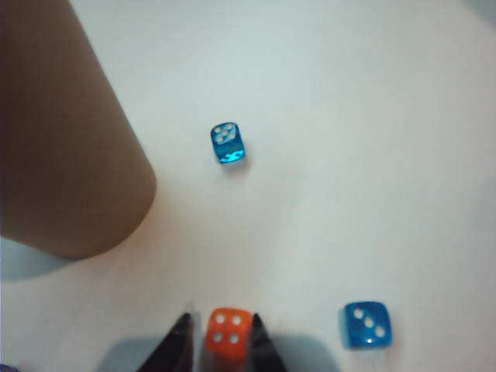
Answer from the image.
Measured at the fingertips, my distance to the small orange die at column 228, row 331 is 0.6cm.
